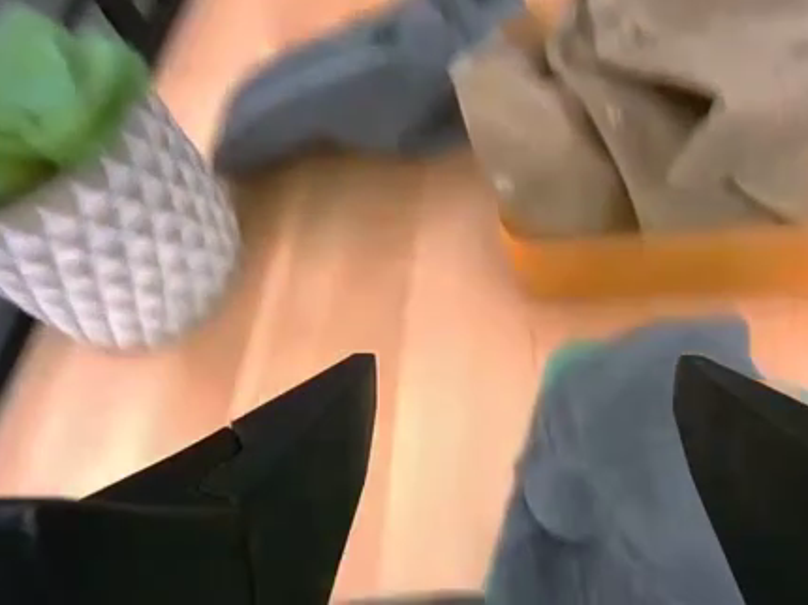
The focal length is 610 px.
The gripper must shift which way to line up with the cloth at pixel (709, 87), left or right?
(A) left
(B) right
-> B
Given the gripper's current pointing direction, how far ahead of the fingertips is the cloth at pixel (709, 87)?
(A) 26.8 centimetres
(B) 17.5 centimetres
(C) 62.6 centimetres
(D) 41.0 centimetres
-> B
